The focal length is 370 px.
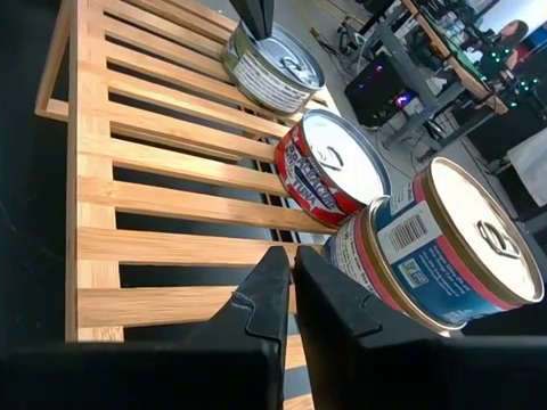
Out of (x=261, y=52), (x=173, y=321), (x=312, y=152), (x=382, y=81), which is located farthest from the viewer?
(x=382, y=81)

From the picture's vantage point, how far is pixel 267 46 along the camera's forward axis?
0.945 ft

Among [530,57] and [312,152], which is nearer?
[312,152]

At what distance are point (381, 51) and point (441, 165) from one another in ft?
12.31

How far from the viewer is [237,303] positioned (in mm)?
71

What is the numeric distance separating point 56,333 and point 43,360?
0.962ft

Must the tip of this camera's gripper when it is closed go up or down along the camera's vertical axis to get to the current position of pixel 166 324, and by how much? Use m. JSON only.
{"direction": "down", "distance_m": 0.033}

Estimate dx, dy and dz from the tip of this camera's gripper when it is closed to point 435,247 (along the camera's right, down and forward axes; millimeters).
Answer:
(67, 2, 62)

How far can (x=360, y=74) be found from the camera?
344.2cm

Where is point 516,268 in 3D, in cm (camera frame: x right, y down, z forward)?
(12.6, 3.3, 19.4)

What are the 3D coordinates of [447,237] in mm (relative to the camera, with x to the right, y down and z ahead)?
(78, 15, 168)

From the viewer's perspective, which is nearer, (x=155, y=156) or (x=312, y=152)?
(x=155, y=156)

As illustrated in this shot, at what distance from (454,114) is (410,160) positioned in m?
0.64

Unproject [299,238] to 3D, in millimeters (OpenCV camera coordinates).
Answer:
(16, 22, 242)

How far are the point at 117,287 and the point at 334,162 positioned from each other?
0.526 ft

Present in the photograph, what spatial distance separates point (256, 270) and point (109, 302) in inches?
3.42

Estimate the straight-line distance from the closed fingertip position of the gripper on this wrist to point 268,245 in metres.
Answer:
0.11

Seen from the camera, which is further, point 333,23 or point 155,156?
point 333,23

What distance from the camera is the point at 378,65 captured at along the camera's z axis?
332.2 cm

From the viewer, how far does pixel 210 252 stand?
0.620 ft

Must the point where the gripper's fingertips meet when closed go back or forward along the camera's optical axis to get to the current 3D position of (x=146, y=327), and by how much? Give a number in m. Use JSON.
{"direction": "forward", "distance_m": 0.043}

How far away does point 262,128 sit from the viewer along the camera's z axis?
0.928ft

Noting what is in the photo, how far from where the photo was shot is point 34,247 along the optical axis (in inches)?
11.73

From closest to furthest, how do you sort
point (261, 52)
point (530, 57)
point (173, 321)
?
point (173, 321)
point (261, 52)
point (530, 57)

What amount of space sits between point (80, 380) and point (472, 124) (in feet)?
13.07

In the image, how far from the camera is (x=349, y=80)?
3.68m

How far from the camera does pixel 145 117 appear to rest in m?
0.21
